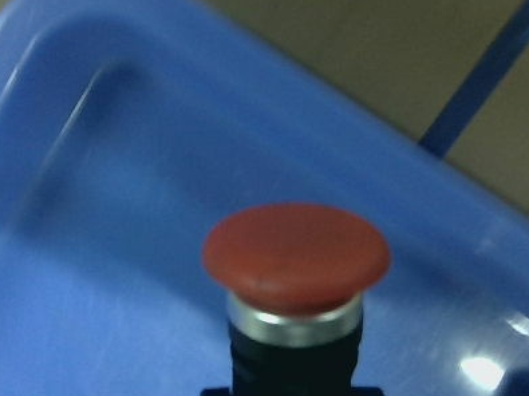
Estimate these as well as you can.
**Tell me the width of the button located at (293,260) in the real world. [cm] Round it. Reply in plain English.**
About 4 cm.

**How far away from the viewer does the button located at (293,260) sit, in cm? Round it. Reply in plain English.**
That's 12 cm.

